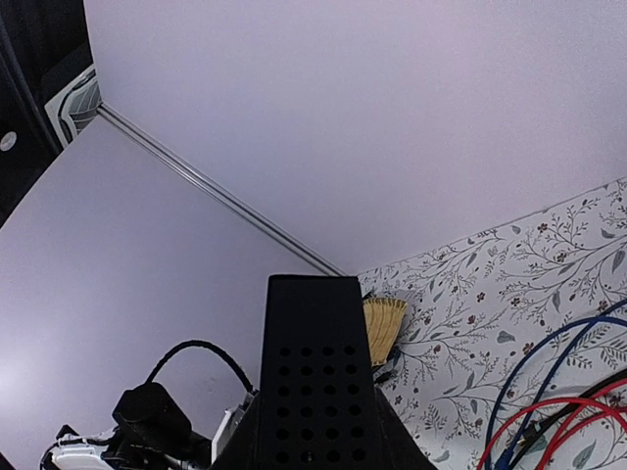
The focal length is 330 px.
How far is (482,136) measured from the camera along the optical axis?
41.5 cm

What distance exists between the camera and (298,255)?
0.982 metres

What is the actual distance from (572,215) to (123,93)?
1009 millimetres

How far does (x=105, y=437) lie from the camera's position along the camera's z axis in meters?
0.336

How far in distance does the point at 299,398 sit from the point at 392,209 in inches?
23.97

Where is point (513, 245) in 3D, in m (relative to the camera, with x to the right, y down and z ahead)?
(0.317, 0.018, 0.471)

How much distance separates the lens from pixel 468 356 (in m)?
0.423

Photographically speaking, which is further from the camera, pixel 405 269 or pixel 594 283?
pixel 405 269

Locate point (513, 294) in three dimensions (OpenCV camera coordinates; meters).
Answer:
(0.284, 0.086, 0.416)

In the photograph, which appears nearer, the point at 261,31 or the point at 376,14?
the point at 376,14

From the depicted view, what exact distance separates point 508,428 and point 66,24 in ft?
11.619

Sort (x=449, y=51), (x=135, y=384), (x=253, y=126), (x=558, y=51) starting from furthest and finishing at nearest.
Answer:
(x=135, y=384) > (x=253, y=126) > (x=449, y=51) > (x=558, y=51)

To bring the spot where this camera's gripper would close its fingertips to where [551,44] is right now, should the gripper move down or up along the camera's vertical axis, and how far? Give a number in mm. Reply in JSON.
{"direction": "up", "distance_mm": 260}

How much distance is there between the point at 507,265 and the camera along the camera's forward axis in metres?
0.460

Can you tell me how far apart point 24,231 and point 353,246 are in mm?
900

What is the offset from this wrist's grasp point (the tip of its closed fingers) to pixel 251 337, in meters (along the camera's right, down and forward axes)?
(-0.175, 0.227, 0.771)

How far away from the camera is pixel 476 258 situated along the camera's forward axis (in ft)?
1.766

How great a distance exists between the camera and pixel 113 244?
776 millimetres

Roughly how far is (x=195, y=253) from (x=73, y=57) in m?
2.466

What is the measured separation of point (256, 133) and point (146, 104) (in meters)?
0.346

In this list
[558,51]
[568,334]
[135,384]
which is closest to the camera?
[558,51]

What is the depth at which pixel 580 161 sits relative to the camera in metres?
0.350

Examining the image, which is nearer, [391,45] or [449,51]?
[449,51]

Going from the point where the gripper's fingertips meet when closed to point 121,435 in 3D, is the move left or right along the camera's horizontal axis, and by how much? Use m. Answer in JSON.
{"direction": "left", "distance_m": 0.247}

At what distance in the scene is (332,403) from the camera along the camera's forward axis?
6.7 cm

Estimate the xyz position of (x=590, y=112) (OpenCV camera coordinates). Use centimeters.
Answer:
(33.4, -14.8, 29.2)

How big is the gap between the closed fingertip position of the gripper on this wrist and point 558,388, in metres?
0.336
